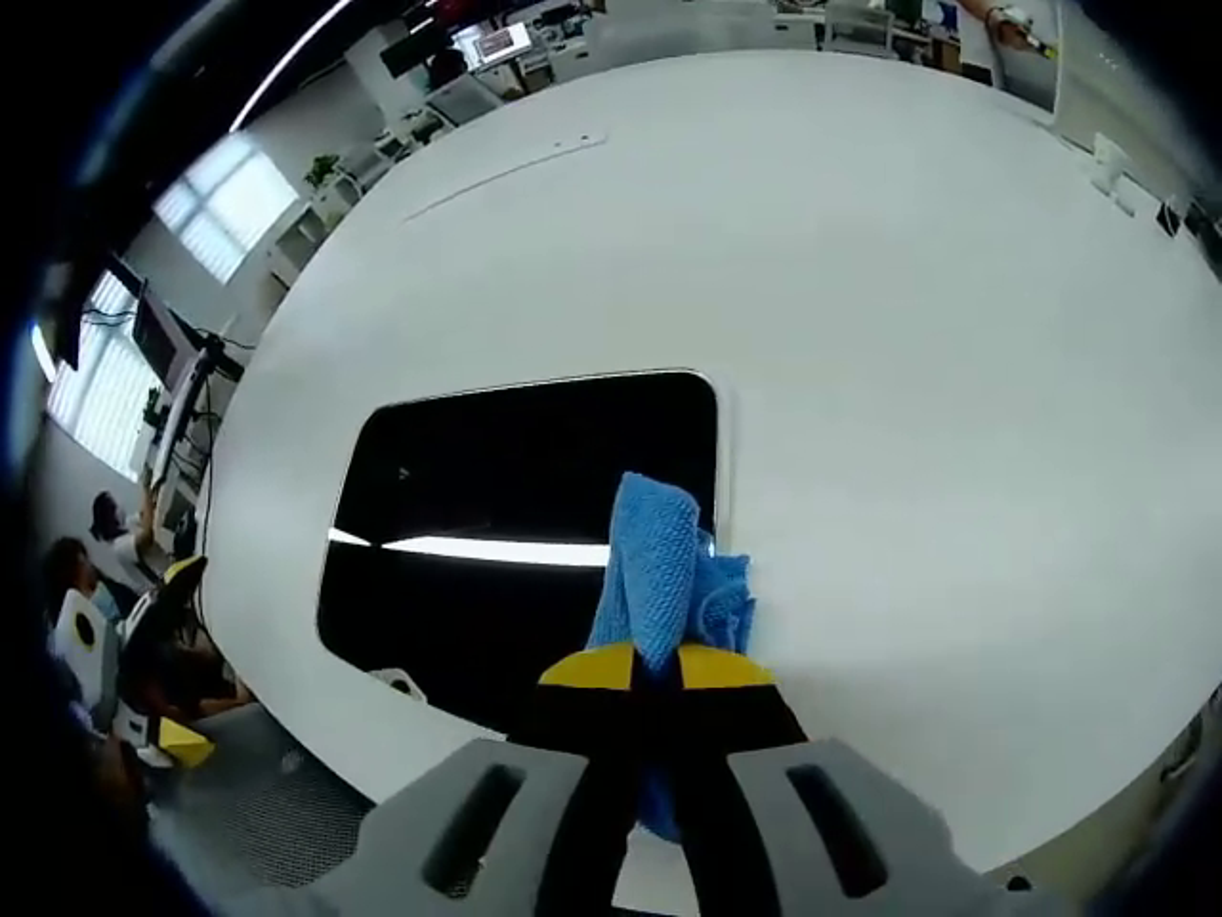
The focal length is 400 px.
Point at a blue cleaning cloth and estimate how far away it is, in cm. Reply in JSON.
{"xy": [673, 593], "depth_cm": 9.9}
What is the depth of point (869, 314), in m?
0.16
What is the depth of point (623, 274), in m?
0.21
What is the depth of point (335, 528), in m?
0.20
